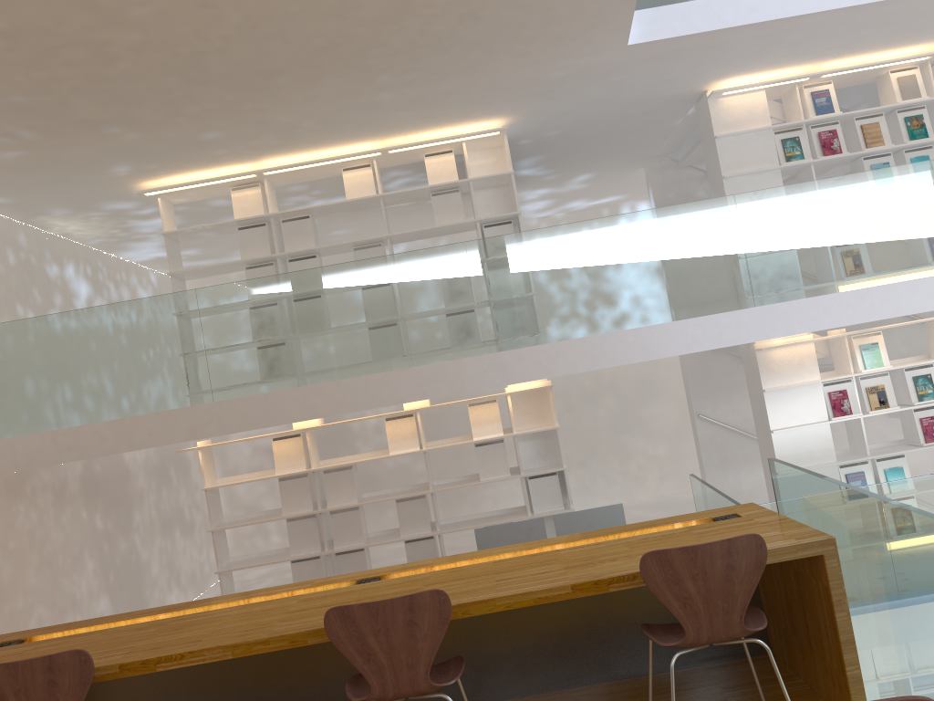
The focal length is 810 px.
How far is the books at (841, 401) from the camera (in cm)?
640.6
